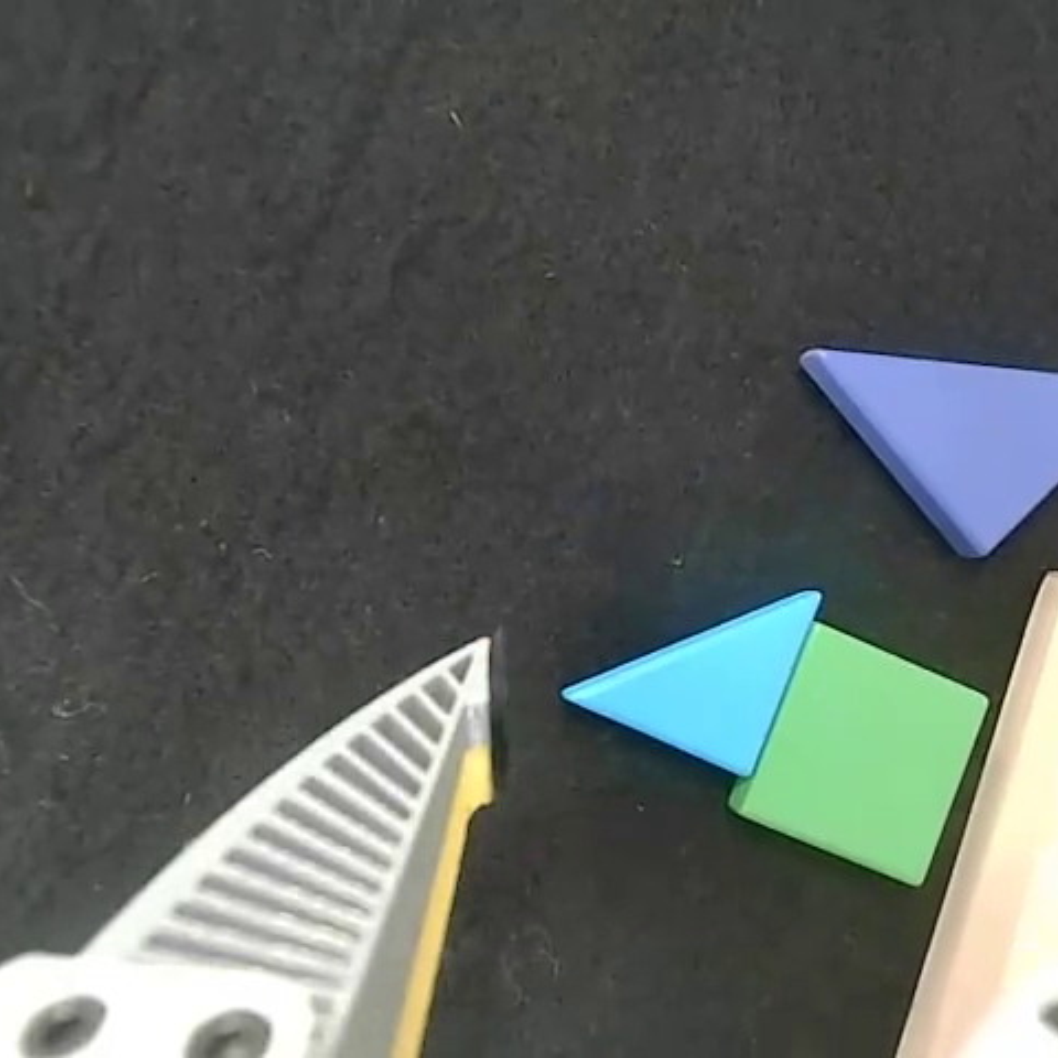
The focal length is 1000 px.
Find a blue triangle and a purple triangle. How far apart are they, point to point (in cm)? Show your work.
Blue triangle: at (702, 691), depth ~ 16.4 cm
Purple triangle: at (977, 441), depth ~ 17.5 cm
Gap across the image ~ 6.4 cm
Depth gap = 17.5 - 16.4 = 1.1 cm
Straight-line distance = sqrt(gap across the image**2 + depth gap**2) = sqrt(6.4**2 + 1.1**2) = 6.5 cm
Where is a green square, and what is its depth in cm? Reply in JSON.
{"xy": [865, 757], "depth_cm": 16.7}
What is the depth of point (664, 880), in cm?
17.1
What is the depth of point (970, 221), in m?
0.18
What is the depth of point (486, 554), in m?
0.17
